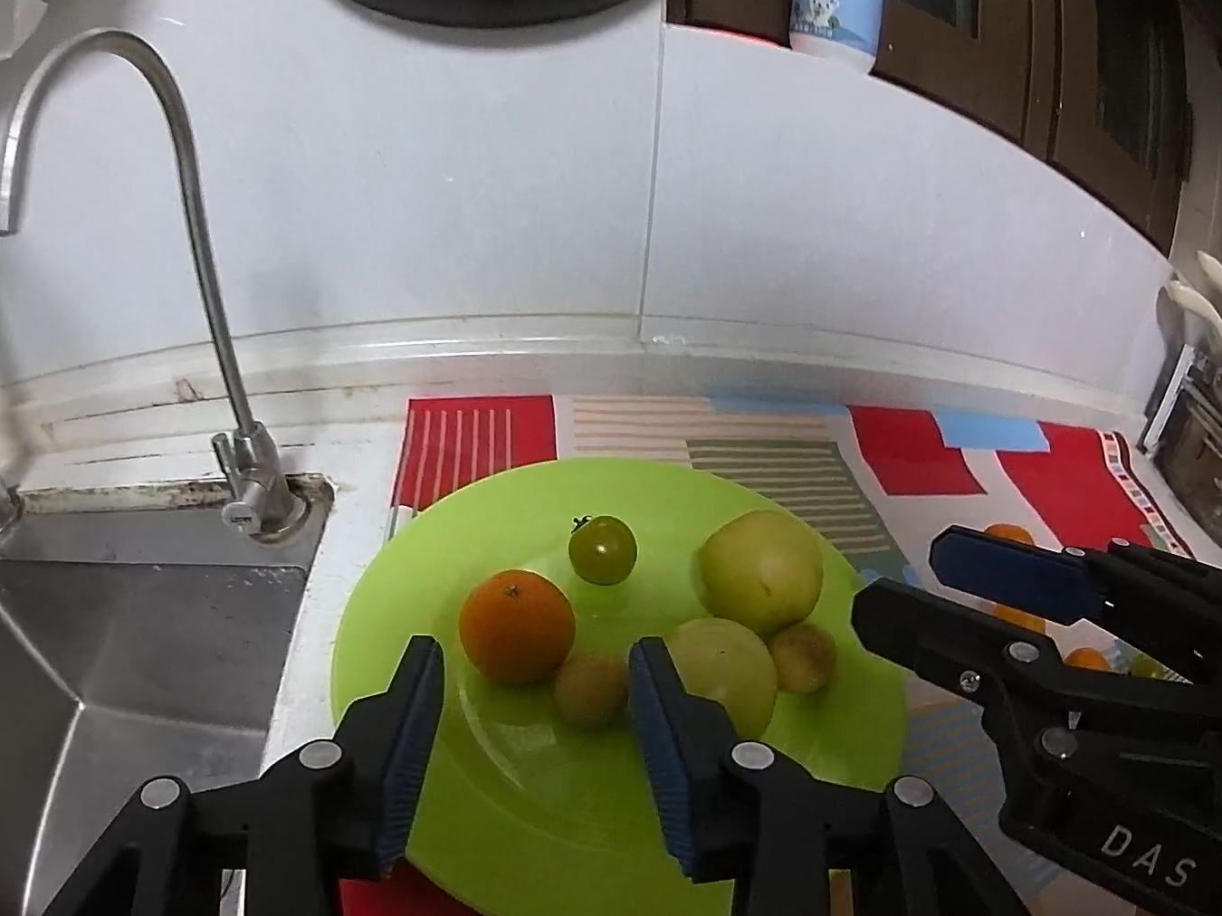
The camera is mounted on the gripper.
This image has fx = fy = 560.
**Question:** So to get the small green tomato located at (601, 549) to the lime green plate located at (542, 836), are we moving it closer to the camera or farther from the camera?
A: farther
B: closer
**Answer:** B

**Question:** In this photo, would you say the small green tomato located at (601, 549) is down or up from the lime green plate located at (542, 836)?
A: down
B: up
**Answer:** B

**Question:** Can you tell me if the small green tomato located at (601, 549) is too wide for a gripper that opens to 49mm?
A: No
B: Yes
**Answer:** A

